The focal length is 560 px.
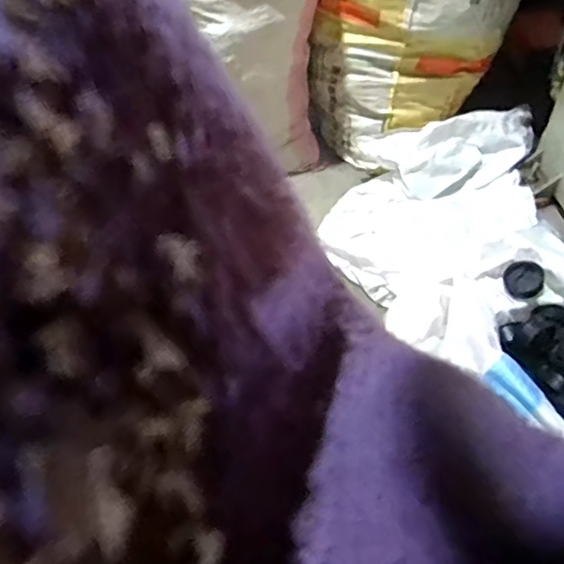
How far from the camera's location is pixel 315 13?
1351mm

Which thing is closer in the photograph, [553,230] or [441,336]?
[441,336]

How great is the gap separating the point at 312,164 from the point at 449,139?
1.178 feet

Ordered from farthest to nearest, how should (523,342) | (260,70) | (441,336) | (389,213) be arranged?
(389,213), (260,70), (441,336), (523,342)

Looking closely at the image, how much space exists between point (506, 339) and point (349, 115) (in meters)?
0.749

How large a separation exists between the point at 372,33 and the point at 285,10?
24.3 cm

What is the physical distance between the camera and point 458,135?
1.432 metres

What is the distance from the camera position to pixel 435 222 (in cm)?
138.1

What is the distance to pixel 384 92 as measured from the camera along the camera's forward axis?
4.576 feet

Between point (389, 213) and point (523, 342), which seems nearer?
point (523, 342)

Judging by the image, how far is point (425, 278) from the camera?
46.94 inches

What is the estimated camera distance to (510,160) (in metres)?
1.415

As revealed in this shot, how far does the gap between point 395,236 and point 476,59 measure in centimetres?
48.2

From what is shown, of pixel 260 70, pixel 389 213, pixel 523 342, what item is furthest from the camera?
pixel 389 213

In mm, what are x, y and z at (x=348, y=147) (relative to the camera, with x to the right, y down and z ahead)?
(180, -364, 1513)

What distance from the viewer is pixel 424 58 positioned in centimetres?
134.7

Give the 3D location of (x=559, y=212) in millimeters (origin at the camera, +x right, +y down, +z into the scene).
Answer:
(679, -170, 1371)

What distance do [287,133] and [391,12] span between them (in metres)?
0.368

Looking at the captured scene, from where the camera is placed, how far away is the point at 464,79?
4.646 ft

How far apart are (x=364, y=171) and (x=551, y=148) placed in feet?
1.522

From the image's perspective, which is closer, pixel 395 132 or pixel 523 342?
pixel 523 342

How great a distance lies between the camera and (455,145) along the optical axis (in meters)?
1.411

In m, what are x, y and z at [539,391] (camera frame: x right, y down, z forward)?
(0.386, 0.164, 0.839)
